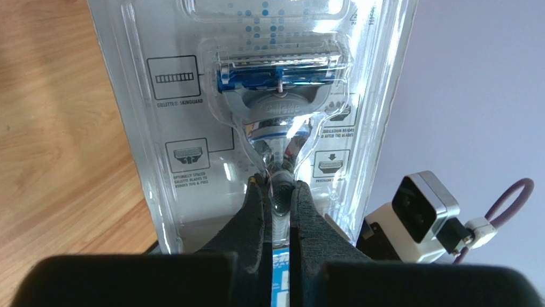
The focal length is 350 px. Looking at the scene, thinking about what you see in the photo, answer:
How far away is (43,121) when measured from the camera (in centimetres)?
22.4

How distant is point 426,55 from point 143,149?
0.55m

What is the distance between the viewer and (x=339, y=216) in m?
0.19

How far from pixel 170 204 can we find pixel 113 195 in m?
0.17

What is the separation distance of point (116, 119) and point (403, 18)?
228 millimetres

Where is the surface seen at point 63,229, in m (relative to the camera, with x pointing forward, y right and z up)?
(0.269, -0.159, -0.058)

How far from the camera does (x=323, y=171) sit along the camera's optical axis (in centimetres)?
16.2

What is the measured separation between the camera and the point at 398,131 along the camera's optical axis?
2.190 ft

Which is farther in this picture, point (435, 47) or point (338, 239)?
point (435, 47)

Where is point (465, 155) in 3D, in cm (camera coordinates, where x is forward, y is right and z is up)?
(62.6, 35.6, -0.3)

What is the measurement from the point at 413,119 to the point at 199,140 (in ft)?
1.90

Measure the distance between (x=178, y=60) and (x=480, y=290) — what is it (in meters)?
0.11

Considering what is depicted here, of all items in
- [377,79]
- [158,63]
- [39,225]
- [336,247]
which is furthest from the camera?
[39,225]

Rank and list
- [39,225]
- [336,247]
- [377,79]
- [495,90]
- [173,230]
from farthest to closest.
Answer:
[495,90] → [39,225] → [173,230] → [377,79] → [336,247]

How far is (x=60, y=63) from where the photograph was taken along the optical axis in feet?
0.72

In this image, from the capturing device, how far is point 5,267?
239mm

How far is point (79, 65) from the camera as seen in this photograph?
0.763 ft

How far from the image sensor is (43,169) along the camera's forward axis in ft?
0.78

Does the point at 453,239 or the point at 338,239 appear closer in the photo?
the point at 338,239

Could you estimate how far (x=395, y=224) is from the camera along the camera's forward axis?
28.0cm

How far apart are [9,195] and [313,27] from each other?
0.22 metres

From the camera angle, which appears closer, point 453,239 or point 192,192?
point 192,192

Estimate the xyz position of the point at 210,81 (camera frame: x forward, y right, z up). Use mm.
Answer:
(126, -22, 26)
